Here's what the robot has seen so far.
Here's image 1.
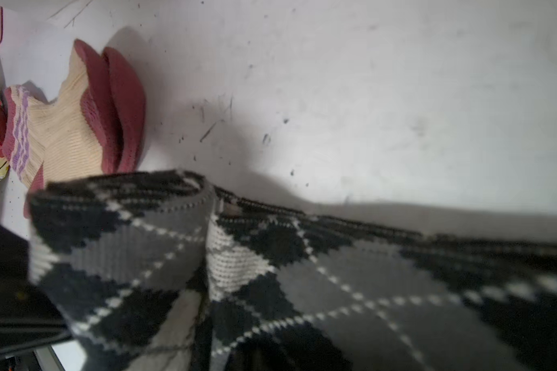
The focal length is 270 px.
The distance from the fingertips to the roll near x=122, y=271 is 0.054 m.
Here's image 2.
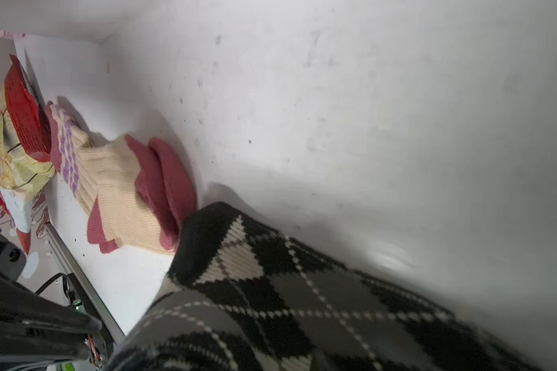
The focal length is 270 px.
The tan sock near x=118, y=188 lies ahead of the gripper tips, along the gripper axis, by 0.143 m.
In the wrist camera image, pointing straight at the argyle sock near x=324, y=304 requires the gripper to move up.
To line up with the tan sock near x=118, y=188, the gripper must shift left.
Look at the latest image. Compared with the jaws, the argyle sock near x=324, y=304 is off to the right.
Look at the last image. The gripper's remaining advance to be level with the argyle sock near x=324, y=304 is 0.009 m.
